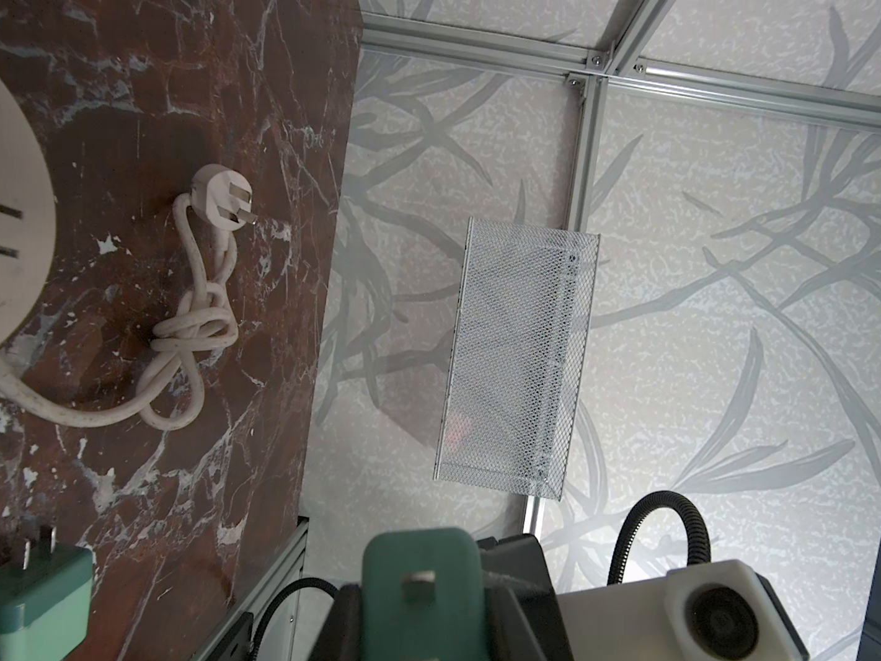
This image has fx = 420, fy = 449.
For a vector drawn from the white plug at (222, 192) to the teal plug at (27, 606) in image coordinates, does its horizontal component point left or right?

left

If a tape measure were stretched from the teal plug at (27, 606) to the white plug at (222, 192), which way would it unroll in the image, left or right?

right

A rangefinder aimed at the white plug at (222, 192) accidentally measured the teal plug at (27, 606) instead. Is the resulting reading for the white plug at (222, 192) too high or too low?

too low

